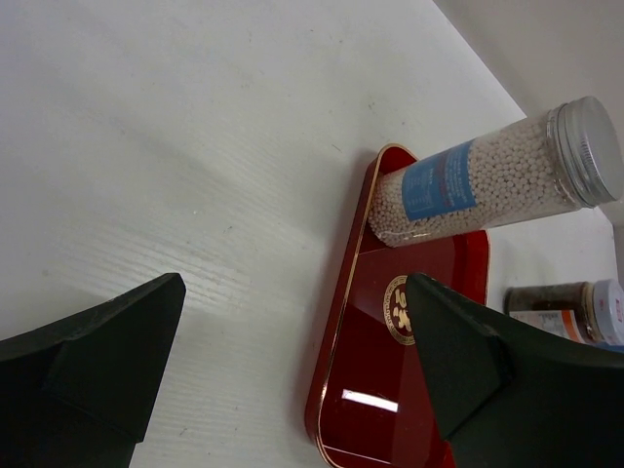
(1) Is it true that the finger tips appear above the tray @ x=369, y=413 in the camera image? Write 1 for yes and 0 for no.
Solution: 1
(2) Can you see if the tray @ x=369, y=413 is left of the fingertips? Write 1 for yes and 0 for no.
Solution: 0
